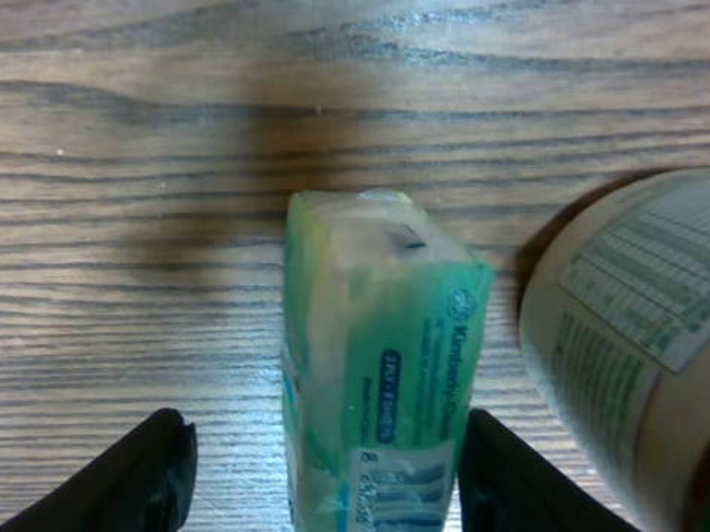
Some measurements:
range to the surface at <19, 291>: 4.4 inches.
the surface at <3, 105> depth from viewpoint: 3.8 inches.
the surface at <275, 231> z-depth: 4.4 inches.
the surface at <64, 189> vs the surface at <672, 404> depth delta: 1.3 inches.
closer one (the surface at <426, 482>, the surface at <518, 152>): The surface at <426, 482>.
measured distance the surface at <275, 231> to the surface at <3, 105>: 2.6 inches.
